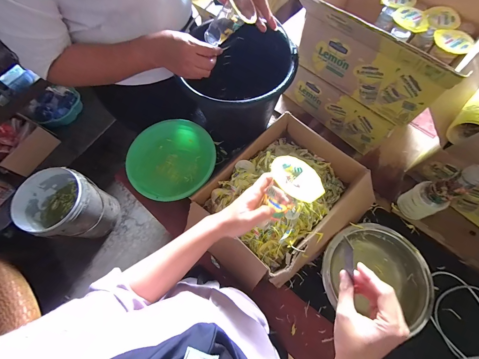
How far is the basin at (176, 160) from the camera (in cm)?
62.3
